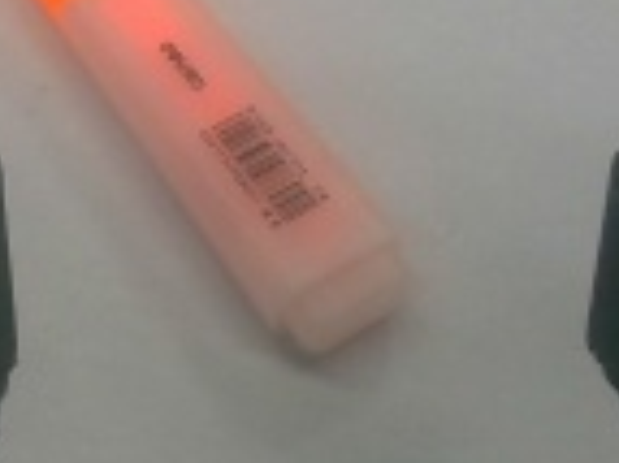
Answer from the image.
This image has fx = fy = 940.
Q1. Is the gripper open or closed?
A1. The gripper is open, with its two dark fingers far apart at the left and right edges.

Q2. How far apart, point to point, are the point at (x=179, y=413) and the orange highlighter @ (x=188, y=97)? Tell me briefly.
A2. roughly 53 millimetres

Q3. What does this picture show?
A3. It shows a blurry close-up of a pale pink and orange object that looks like a highlighter, with a barcode on its side, lying on a light grey surface.

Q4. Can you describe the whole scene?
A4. A translucent pinkish object with a bright orange-red glow towards its upper end lies diagonally on a plain light grey surface. It has a barcode and a little dark printing on its side. Dark gripper fingers show at the left and right edges of the slightly blurry view.

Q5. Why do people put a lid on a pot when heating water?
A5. A lid keeps the heat in, so the water boils sooner.

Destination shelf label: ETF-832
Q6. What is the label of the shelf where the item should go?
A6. ETF-832

